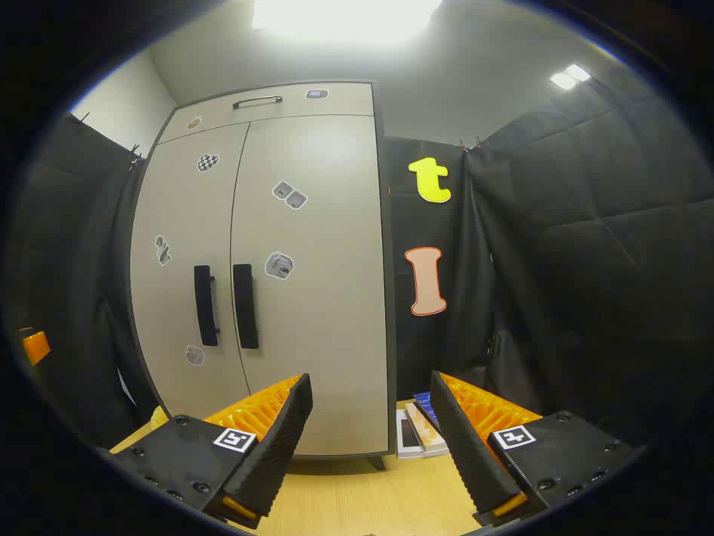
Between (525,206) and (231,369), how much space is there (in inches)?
41.28

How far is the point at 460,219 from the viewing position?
1.06 meters

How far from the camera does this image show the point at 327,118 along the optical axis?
0.39 m

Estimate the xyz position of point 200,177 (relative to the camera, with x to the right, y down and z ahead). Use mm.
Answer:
(-300, -196, 362)

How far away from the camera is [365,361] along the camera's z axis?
1.209 feet

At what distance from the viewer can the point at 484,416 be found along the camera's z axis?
0.08 metres

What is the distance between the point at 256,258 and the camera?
36.6 cm

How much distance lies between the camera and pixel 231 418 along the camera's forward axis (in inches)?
3.15

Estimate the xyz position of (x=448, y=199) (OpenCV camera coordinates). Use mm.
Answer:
(431, -375, 1060)

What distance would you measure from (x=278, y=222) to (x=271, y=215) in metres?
0.02

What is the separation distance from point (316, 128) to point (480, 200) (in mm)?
923

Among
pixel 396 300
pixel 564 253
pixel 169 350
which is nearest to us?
pixel 169 350

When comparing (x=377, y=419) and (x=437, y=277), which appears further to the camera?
(x=437, y=277)

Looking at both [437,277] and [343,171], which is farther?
[437,277]

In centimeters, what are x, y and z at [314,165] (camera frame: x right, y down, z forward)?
(-7.5, -20.0, 38.1)

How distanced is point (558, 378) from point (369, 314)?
0.80 m

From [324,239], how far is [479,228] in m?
0.92

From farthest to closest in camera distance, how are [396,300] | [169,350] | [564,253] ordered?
1. [396,300]
2. [564,253]
3. [169,350]

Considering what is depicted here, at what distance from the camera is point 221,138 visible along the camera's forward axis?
1.211 ft

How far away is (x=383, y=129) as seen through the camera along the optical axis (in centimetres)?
39.5

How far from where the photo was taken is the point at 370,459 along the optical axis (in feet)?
1.37

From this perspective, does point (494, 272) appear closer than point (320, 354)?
No

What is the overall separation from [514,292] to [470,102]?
4.155ft
